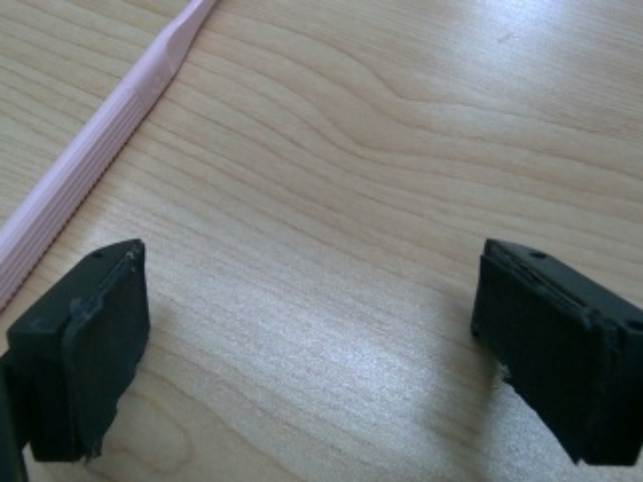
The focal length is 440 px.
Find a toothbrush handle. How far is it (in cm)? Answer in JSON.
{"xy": [55, 189], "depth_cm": 11.3}
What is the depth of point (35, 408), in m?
0.061
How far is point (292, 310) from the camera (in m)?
0.106
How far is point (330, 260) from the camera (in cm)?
11.3
